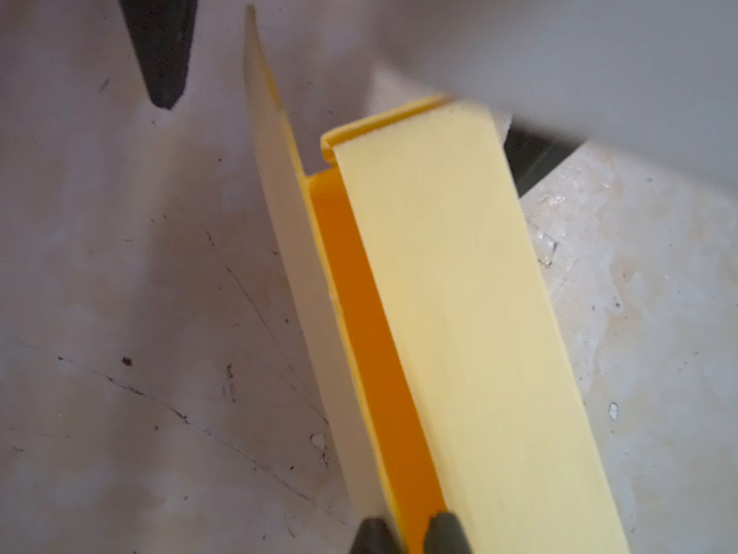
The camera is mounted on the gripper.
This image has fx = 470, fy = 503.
Checking: how far is the spot at pixel x=82, y=97 from the spot at pixel x=611, y=312? [millimetres]
=> 257 mm
Which one is more in the foreground, the spot at pixel x=82, y=97 or the spot at pixel x=498, y=279?
=> The spot at pixel x=498, y=279
closer one? the spot at pixel x=390, y=522 / the spot at pixel x=176, y=252
=> The spot at pixel x=390, y=522
Q: distance between the spot at pixel x=390, y=522 and the spot at pixel x=176, y=252? [millimetres]
=> 158 mm
If you measured straight from the spot at pixel x=581, y=189 to the spot at pixel x=498, y=279 with a ruler, what would you get? [millimetres]
=> 143 mm
The spot at pixel x=581, y=189 — depth? [millimetres]
=> 229 mm
How far does the spot at pixel x=94, y=485 lie from the point of view of this shot? [millimetres]
=> 206 mm
